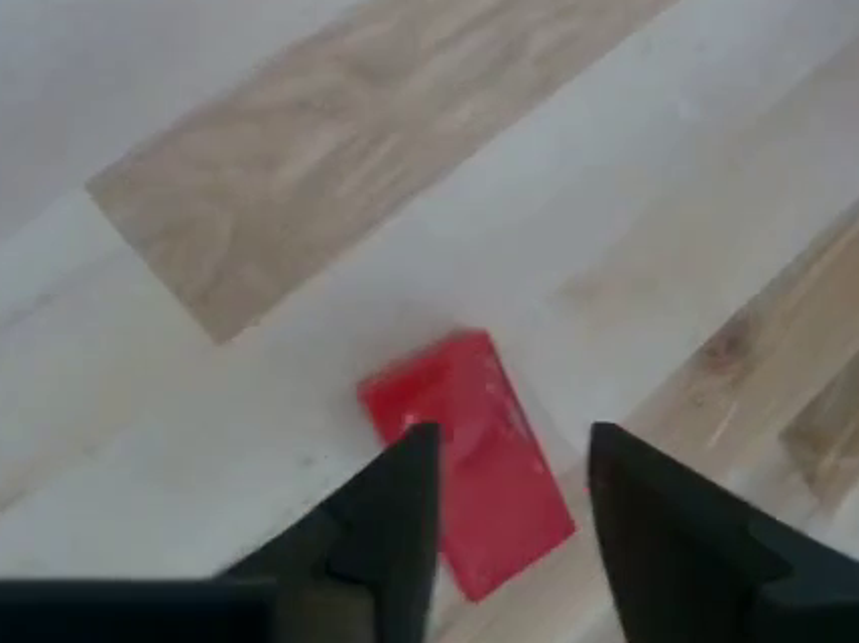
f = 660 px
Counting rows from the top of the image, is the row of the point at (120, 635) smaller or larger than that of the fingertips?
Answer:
larger
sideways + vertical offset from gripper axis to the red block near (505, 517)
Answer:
right 2 millimetres; down 46 millimetres
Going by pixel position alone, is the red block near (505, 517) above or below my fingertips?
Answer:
below
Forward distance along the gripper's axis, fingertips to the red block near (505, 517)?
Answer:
44 millimetres
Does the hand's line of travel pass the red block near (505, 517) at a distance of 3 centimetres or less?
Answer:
no
